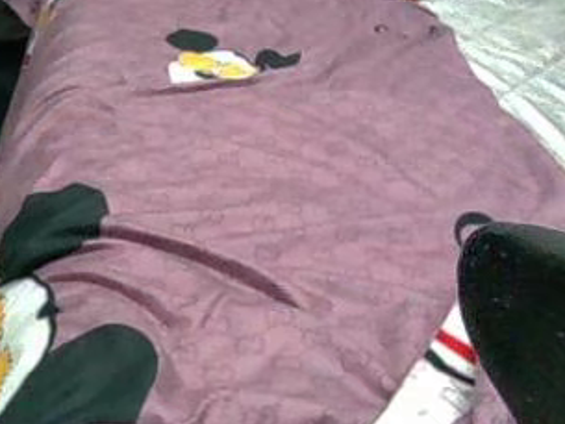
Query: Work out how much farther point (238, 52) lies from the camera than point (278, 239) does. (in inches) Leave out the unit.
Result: 10.5
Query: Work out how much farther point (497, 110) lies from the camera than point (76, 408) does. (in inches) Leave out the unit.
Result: 13.9
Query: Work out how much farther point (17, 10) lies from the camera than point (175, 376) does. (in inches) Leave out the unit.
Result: 30.4
